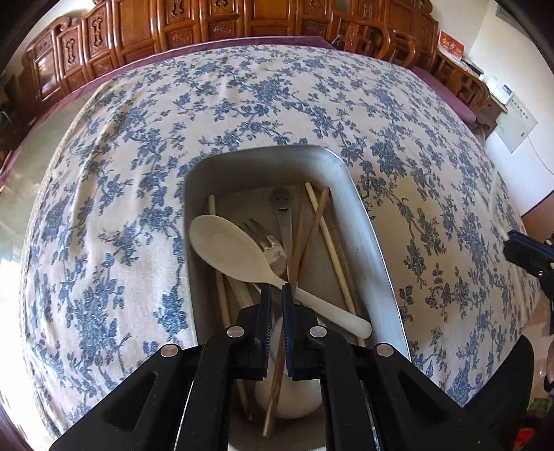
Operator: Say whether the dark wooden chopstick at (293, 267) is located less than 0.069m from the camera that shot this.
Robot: No
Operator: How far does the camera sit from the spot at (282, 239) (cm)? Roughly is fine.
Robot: Close to 18cm.
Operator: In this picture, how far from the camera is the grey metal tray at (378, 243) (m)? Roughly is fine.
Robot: It's about 0.13m away.
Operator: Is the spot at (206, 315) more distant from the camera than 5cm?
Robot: Yes
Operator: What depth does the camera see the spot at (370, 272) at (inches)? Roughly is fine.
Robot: 6in from the camera.
